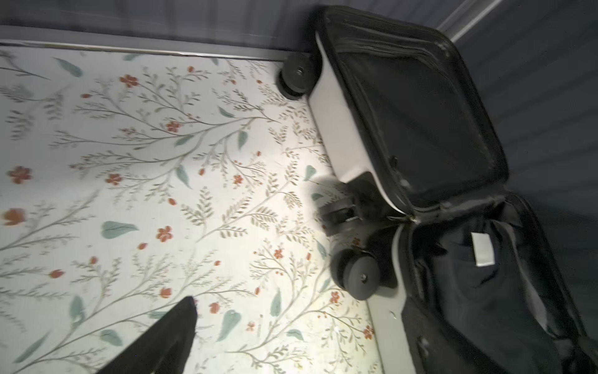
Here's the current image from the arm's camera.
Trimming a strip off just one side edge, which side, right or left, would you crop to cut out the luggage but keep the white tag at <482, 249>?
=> Left.
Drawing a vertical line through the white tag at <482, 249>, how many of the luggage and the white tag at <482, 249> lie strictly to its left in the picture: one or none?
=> One.
